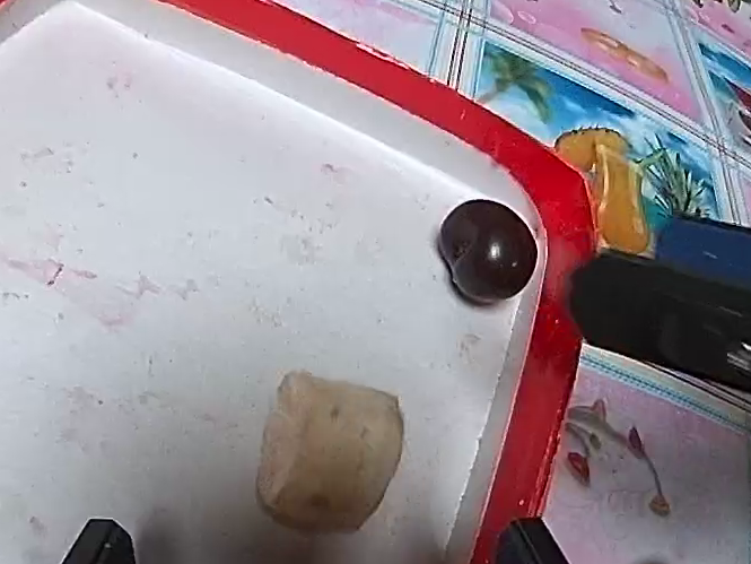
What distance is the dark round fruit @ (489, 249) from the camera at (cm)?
Close to 18.7 cm.
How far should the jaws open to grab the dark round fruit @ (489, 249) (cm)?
Close to 2.6 cm.
